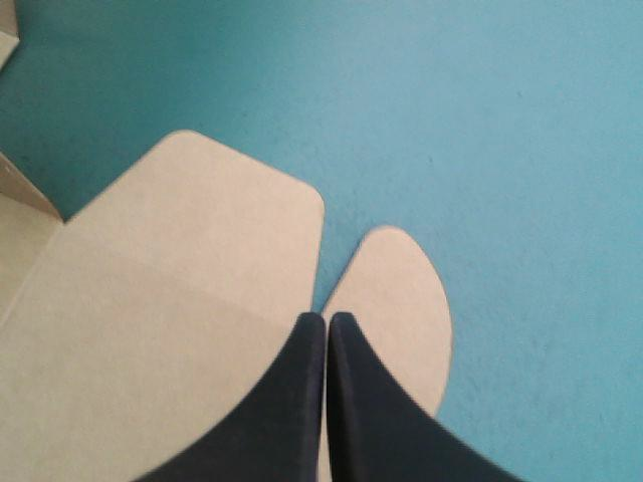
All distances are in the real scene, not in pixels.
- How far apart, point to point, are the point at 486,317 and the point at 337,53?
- Approx. 8.7 inches
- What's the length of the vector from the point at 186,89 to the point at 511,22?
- Approx. 10.0 inches
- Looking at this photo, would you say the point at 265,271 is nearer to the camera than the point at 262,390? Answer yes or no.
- No
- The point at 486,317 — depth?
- Approx. 13.8 inches
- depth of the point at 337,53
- Approx. 14.8 inches
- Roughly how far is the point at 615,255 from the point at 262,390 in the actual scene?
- Approx. 14.1 inches
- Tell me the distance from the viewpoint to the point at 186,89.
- Approx. 14.3 inches
